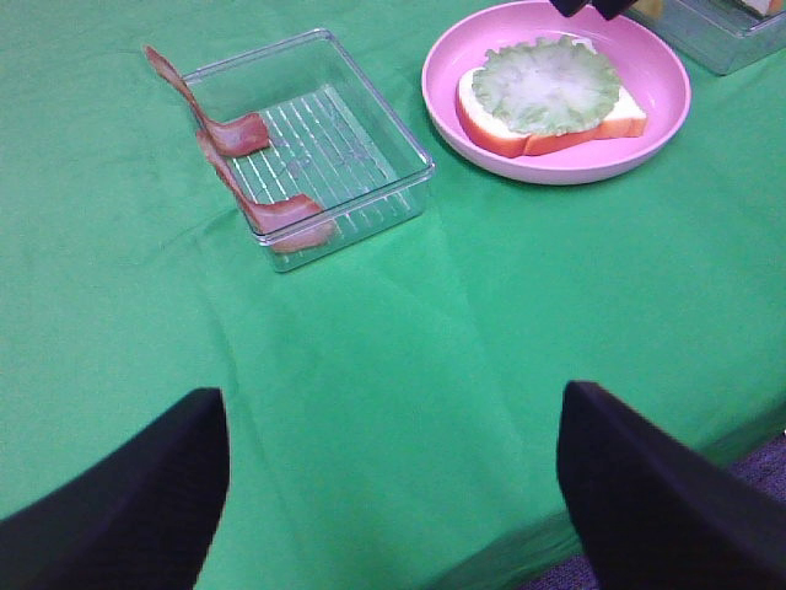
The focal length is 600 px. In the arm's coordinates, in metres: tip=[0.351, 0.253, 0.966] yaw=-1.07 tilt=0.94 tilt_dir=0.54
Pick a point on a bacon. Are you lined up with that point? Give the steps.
Bacon: at (236, 138)
Spot straight below the gripper: (406, 576)
Offset right in the image ≈ -0.136 m
Offset up in the image ≈ 0.325 m
Image right, in the arm's axes = (cos(yaw), sin(yaw)) = (cos(-1.07), sin(-1.07)) = (0.480, -0.877)
Image up, in the arm's axes = (-sin(yaw), cos(yaw)) = (0.877, 0.480)
Move = offset right * image right + offset up * image up = -0.136 * (0.480, -0.877) + 0.325 * (0.877, 0.480) = (0.220, 0.275) m
Goal = tip + move = (0.351, 0.253) + (0.220, 0.275) = (0.571, 0.528) m
Length of the move = sqrt(0.220^2 + 0.275^2) = 0.352 m
Lined up (within 0.02 m)? 0.352 >= 0.02, so no
